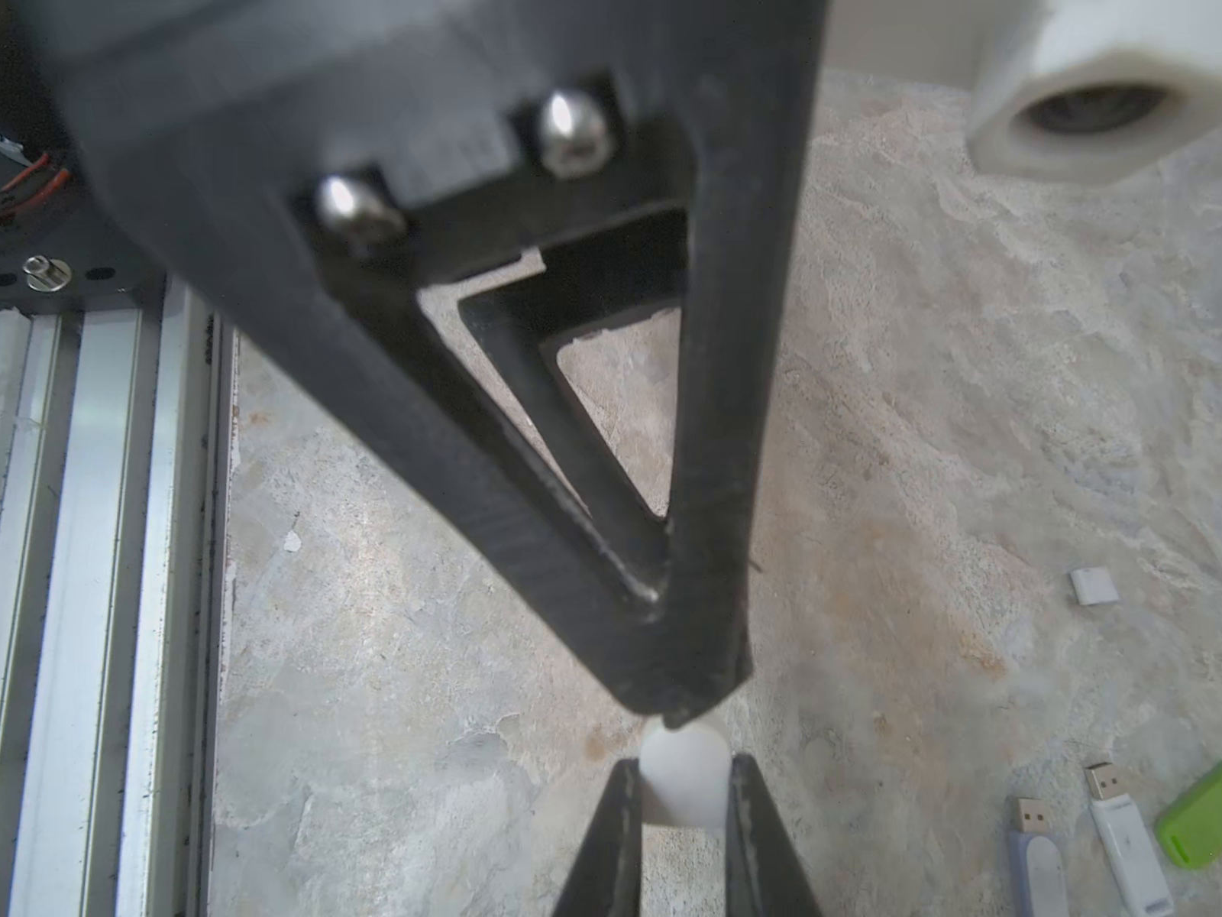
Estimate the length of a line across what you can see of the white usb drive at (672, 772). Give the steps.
Physical size ≈ 1.5 cm
Endpoints: (639, 769), (728, 778)
Size in the image = √((728 - 639)² + (778 - 769)²) = 89 px
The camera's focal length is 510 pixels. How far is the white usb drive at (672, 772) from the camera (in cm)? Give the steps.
Depth = focal length · physical size / size in the image = 510 · 1.5 / 89 = 8.6 cm
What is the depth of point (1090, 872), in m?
0.220
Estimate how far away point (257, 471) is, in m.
0.226
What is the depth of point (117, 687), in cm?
19.2
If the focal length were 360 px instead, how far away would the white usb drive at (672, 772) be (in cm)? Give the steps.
Depth = focal length · physical size / size in the image = 360 · 1.5 / 89 = 6.1 cm
